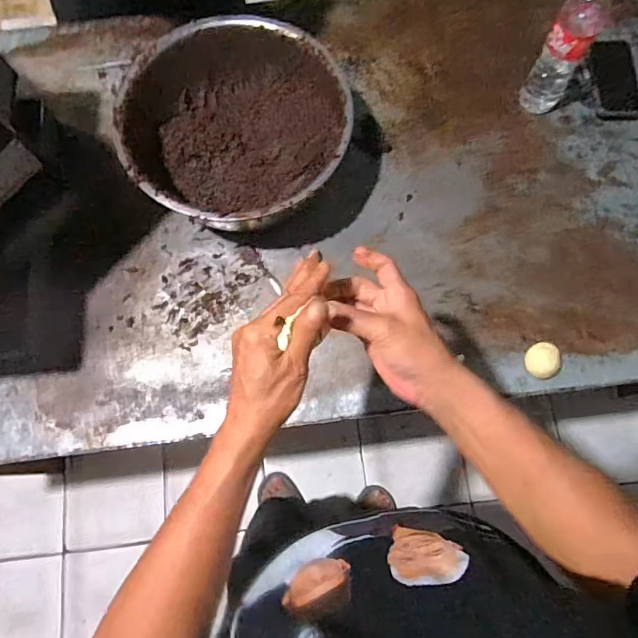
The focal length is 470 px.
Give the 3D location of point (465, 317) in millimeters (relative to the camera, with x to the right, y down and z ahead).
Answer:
(234, 0, 738)

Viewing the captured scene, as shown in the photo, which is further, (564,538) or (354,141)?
(354,141)

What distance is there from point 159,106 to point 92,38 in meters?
0.269

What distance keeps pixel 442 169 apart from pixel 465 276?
0.196m

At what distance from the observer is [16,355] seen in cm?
69.8

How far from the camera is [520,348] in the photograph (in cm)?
73.0

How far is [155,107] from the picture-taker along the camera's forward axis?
811mm

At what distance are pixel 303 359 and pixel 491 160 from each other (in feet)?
2.065

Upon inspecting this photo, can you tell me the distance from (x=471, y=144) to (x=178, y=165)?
50.5cm

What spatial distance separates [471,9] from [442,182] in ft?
1.293

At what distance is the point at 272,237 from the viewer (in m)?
0.790

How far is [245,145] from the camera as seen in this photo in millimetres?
777

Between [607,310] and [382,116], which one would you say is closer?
[607,310]

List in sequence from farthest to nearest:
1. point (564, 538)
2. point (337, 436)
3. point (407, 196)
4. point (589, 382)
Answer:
1. point (337, 436)
2. point (407, 196)
3. point (589, 382)
4. point (564, 538)

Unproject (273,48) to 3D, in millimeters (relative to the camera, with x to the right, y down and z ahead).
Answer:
(-77, -462, 827)

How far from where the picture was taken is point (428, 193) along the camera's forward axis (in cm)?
80.4

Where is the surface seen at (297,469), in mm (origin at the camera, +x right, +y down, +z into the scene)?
(-66, 473, 1435)

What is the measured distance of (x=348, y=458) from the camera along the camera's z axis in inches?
56.76

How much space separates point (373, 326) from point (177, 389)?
0.422 meters

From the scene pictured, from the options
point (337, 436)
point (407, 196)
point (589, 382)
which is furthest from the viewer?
point (337, 436)

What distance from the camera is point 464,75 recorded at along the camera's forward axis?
2.848 ft

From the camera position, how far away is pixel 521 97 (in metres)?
0.845

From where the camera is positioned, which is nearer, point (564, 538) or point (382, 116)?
point (564, 538)
